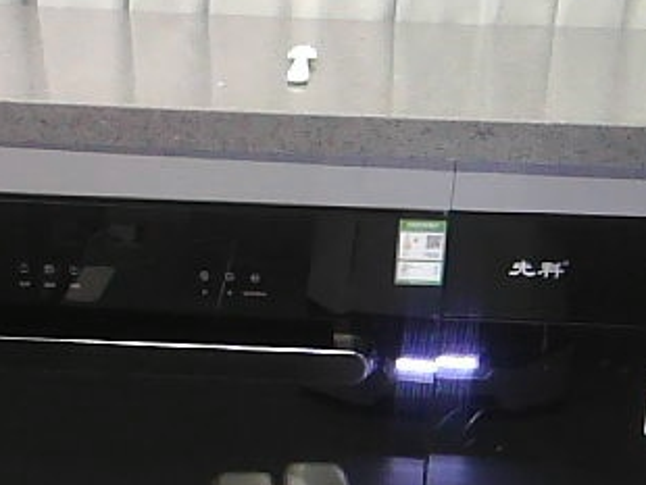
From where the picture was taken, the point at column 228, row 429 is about 41.0 in away.
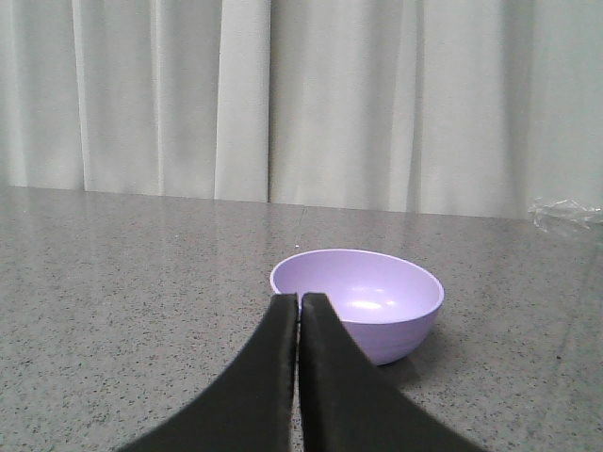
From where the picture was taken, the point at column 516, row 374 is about 14.1 in away.
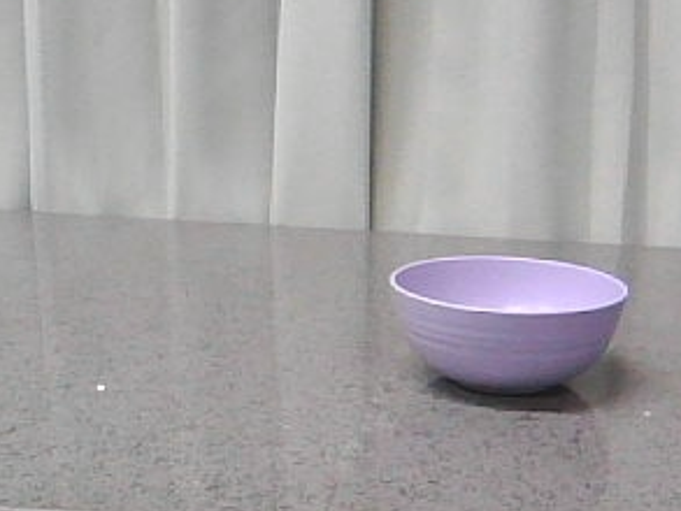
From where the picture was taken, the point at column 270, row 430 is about 22.7 in away.
